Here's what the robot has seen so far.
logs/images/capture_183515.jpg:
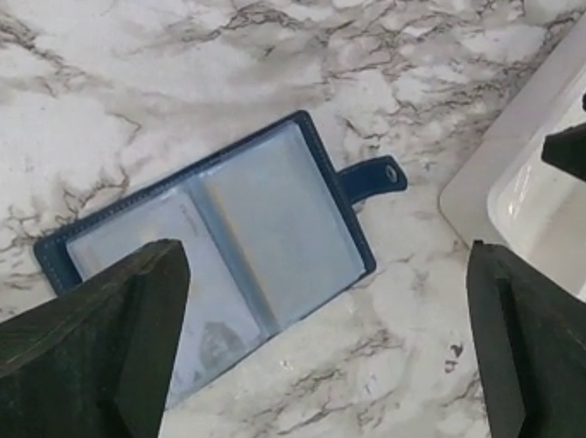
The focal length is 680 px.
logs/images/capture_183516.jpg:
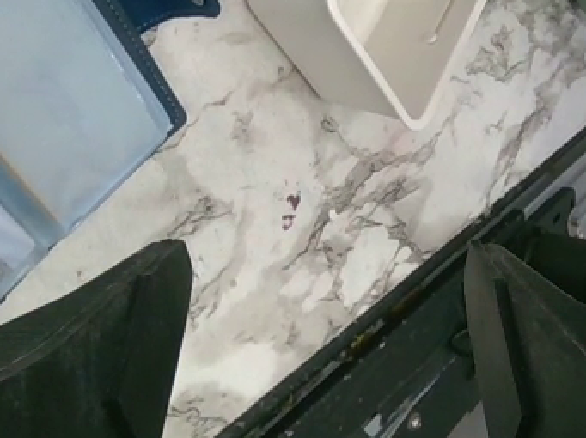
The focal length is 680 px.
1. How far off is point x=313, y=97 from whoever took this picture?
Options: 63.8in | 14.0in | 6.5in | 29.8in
14.0in
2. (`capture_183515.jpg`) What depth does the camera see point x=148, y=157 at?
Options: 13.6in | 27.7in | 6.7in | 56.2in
13.6in
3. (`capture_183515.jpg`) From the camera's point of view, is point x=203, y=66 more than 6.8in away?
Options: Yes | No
Yes
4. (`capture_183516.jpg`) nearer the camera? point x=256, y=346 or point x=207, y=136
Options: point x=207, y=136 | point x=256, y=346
point x=207, y=136
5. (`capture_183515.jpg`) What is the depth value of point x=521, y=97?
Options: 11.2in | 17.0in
17.0in
